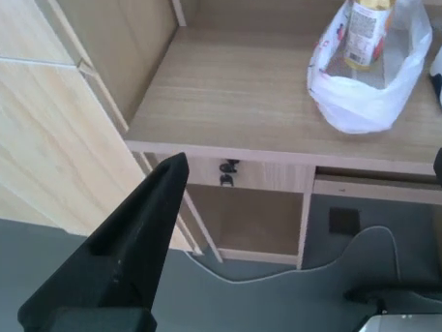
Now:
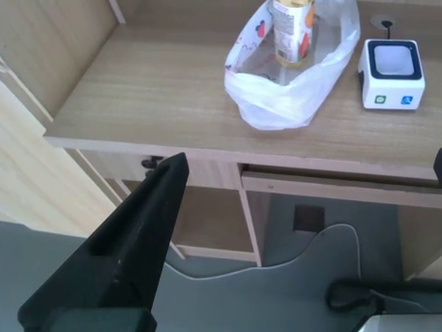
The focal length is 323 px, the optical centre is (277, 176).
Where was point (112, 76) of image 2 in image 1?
[183, 79]
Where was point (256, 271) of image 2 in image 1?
[295, 274]
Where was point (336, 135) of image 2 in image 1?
[419, 138]
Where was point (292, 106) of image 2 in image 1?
[382, 110]
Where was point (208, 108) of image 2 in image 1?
[286, 112]
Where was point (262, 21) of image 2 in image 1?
[341, 24]
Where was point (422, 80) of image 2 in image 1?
out of view
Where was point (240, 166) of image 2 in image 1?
[316, 169]
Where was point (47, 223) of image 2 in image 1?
[87, 226]
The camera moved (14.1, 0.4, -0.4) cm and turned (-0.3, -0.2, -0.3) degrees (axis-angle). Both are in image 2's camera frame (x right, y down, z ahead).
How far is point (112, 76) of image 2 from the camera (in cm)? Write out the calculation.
Same point in image 1: (183, 79)
Lens distortion: small
Without the rotation = (183, 79) rotated by (0.3, 0.2, 0.3) degrees = (185, 77)
Shift in x = 185 − 112 = 73 px
Pixels from centre = 185 − 277 = -92 px
Depth = (focal length × move right − pixels from centre × move ahead) ÷ shift = (323 × 14.1 − (-92) × (-0.4)) ÷ 73 = (4554.3 − 36.8) ÷ 73 = 4517.5 ÷ 73 = 61.9 cm
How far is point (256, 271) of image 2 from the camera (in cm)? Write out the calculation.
Same point in image 1: (295, 274)
Lens distortion: small
Without the rotation = (295, 274) rotated by (0.3, 0.2, 0.3) degrees = (296, 272)
Shift in x = 296 − 256 = 40 px
Pixels from centre = 296 − 277 = 19 px
Depth = (focal length × move right − pixels from centre × move ahead) ÷ shift = (323 × 14.1 − 19 × (-0.4)) ÷ 40 = (4554.3 − (-7.6)) ÷ 40 = 4561.9 ÷ 40 = 114.0 cm
